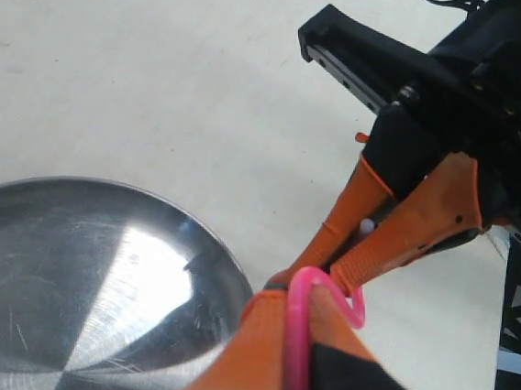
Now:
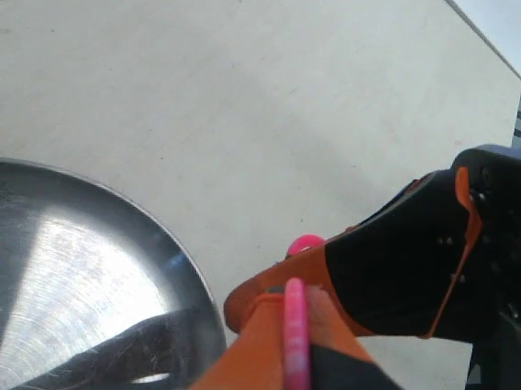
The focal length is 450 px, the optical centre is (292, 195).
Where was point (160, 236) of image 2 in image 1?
[182, 218]
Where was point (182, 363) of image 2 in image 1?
[222, 322]
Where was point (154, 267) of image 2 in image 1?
[182, 246]
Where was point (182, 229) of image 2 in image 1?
[201, 209]
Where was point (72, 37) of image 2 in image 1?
[75, 61]
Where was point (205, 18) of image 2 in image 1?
[188, 14]
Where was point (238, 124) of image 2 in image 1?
[237, 105]
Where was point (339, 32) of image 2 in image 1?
out of view
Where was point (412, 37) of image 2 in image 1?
out of view
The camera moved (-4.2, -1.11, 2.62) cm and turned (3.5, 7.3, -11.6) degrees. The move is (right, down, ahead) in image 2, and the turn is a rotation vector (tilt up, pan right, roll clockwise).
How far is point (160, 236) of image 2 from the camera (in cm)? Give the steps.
Match in image 1: (182, 218)
Lens distortion: small
Without the rotation = (182, 218) rotated by (-3.5, -7.3, 11.6) degrees = (113, 217)
Disparity in x = 113 - 160 = -47 px
Pixels from centre = 113 - 292 = -179 px
Depth = (focal length * move right - pixels from centre * move ahead) / disparity = (450 * (-4.2) - (-179) * 2.62) / (-47) = (-1890 - (-468.98)) / (-47) = -1421.02 / (-47) = 30.2 cm
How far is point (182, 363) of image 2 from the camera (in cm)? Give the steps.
Match in image 1: (222, 322)
Lens distortion: small
Without the rotation = (222, 322) rotated by (-3.5, -7.3, 11.6) degrees = (132, 333)
Disparity in x = 132 - 182 = -50 px
Pixels from centre = 132 - 292 = -160 px
Depth = (focal length * move right - pixels from centre * move ahead) / disparity = (450 * (-4.2) - (-160) * 2.62) / (-50) = (-1890 - (-419.2)) / (-50) = -1470.8 / (-50) = 29.4 cm
